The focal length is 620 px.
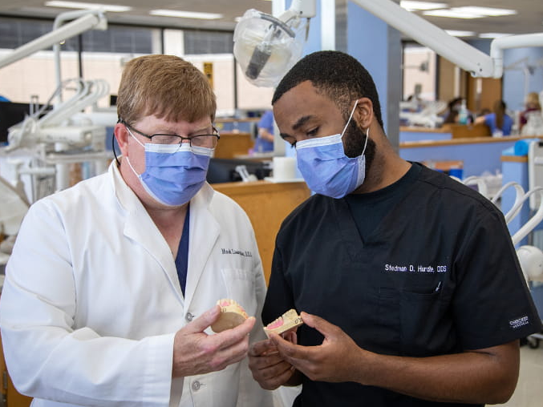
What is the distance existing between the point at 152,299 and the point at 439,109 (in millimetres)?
8873

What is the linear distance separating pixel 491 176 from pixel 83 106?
12.0ft

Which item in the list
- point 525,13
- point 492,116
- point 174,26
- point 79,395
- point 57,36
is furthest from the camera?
point 174,26

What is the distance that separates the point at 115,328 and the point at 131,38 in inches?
478

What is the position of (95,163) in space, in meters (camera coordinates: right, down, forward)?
(-1.16, -0.27, 4.09)

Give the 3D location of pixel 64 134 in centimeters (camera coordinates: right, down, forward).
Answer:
(-112, -38, 337)

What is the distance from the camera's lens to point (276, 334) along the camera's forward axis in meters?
1.27

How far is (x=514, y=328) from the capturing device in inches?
47.3

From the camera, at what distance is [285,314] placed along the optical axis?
133cm

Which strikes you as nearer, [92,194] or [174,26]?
[92,194]

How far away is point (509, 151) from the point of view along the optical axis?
4.40 m

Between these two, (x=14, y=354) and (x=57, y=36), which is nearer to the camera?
(x=14, y=354)

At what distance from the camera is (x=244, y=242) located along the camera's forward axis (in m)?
1.59

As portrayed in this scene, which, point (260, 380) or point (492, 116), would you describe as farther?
point (492, 116)

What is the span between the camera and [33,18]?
36.1 feet

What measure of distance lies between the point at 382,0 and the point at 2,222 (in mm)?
2208

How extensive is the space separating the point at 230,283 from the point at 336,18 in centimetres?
175

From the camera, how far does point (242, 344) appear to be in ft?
3.95

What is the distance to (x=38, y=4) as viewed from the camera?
931cm

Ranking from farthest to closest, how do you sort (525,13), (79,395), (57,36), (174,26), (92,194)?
(174,26), (525,13), (57,36), (92,194), (79,395)

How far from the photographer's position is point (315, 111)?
4.39ft

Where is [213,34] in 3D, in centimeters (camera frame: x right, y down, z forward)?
(-125, -364, 1346)

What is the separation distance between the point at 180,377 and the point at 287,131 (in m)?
0.57
